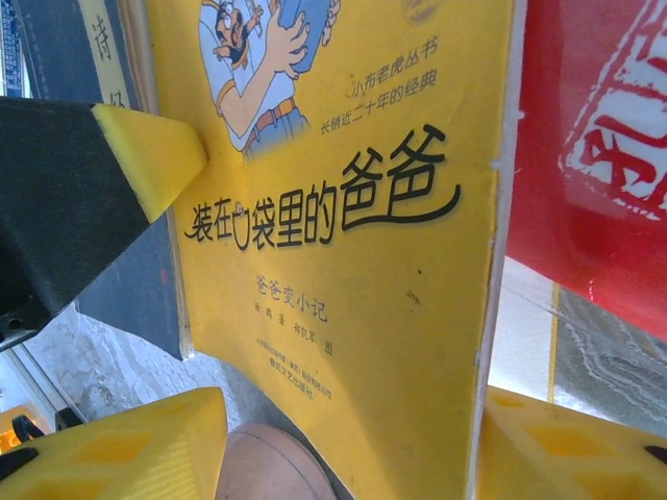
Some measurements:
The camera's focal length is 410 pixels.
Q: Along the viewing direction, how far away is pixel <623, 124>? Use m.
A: 0.076 m
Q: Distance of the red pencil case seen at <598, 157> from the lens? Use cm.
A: 8.0 cm
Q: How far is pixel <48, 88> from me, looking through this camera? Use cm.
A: 22.4 cm
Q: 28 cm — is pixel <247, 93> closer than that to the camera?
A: Yes
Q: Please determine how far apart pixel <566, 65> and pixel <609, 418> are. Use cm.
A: 7.9 cm
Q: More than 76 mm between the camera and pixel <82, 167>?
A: Yes
